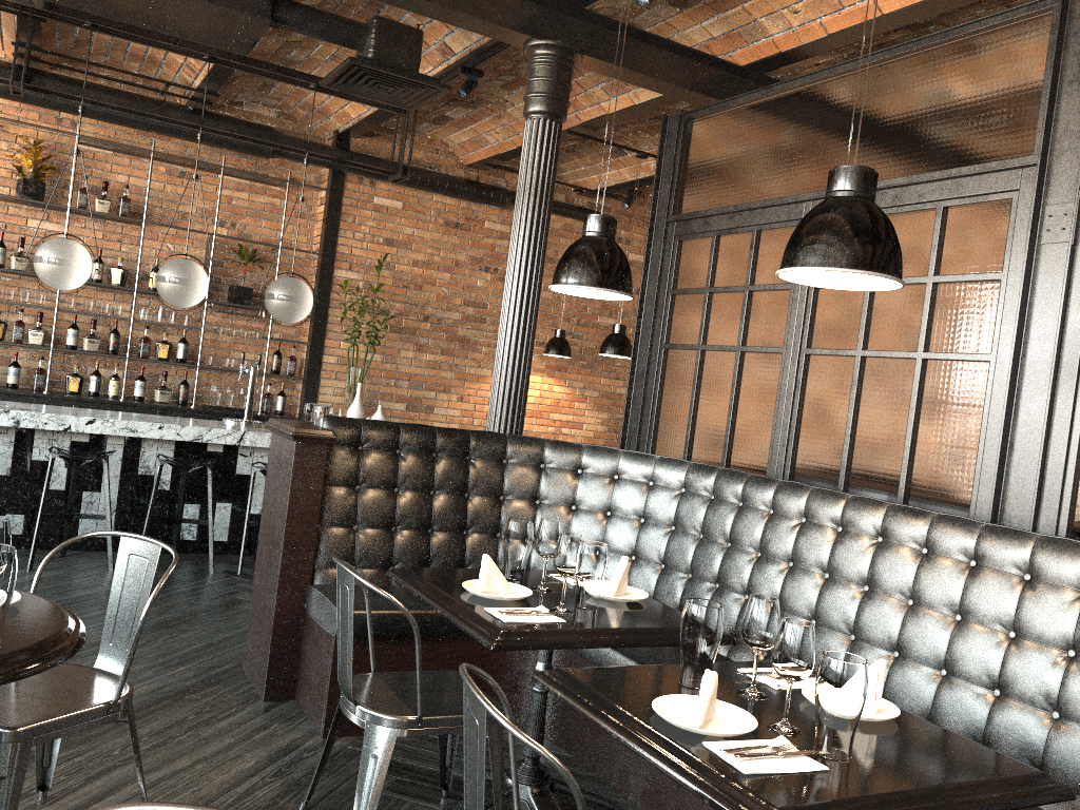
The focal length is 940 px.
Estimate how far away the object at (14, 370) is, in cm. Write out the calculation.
Edge pixels: (16, 352), (11, 389)
Real span ~ 29.9 cm
Span in the image = sqrt((16 - 11)**2 + (389 - 352)**2) = 37 px
Depth = focal length * real span / span in the image = 940 * 29.9 / 37 = 759.6 cm
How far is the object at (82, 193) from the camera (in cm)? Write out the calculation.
Edge pixels: (86, 179), (81, 209)
Real span ~ 24.9 cm
Span in the image = sqrt((86 - 81)**2 + (209 - 179)**2) = 30 px
Depth = focal length * real span / span in the image = 940 * 24.9 / 30 = 780.2 cm
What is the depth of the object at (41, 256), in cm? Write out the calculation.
Edge pixels: (41, 244), (40, 276)
Real span ~ 26.1 cm
Span in the image = sqrt((41 - 40)**2 + (276 - 244)**2) = 32 px
Depth = focal length * real span / span in the image = 940 * 26.1 / 32 = 766.7 cm
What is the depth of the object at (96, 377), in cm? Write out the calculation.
Edge pixels: (98, 361), (93, 397)
Real span ~ 30.0 cm
Span in the image = sqrt((98 - 93)**2 + (397 - 361)**2) = 36 px
Depth = focal length * real span / span in the image = 940 * 30.0 / 36 = 783.3 cm
